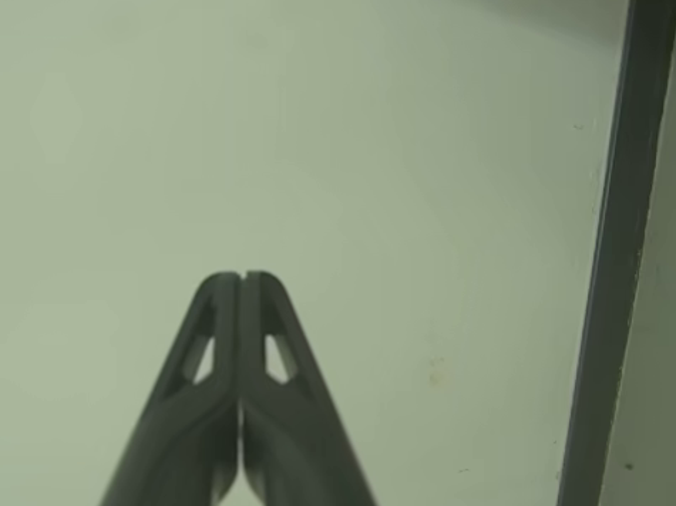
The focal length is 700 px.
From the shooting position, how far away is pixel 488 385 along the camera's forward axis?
0.745 meters

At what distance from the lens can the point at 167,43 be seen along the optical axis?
1.779 ft

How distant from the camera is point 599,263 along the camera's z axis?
72.1 centimetres

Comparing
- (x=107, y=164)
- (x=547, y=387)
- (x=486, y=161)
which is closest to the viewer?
(x=107, y=164)

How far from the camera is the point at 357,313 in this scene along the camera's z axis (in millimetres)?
674

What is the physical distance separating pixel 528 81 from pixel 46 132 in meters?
0.415

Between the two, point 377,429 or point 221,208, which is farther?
point 377,429

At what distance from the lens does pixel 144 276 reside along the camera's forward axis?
1.984 feet

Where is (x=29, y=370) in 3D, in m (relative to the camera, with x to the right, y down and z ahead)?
(-0.278, 0.106, 0.604)

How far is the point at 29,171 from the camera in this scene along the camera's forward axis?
54.5 cm

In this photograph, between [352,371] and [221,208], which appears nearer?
[221,208]

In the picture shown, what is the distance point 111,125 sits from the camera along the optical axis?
552 mm

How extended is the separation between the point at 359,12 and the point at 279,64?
0.077m

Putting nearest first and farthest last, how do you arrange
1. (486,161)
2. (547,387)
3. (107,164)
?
(107,164)
(486,161)
(547,387)

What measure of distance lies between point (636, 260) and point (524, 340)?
135 millimetres

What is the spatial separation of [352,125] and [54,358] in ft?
1.107

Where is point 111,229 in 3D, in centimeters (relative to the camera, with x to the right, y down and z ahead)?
(-19.2, -2.1, 58.2)

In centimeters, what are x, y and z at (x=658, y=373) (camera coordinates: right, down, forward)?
(31.8, 12.0, 71.7)

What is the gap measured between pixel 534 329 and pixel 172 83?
1.425 ft

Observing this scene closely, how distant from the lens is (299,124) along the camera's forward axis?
595 millimetres

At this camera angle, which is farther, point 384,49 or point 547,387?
point 547,387

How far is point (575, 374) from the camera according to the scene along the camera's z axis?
76.6 centimetres

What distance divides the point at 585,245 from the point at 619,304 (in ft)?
0.262
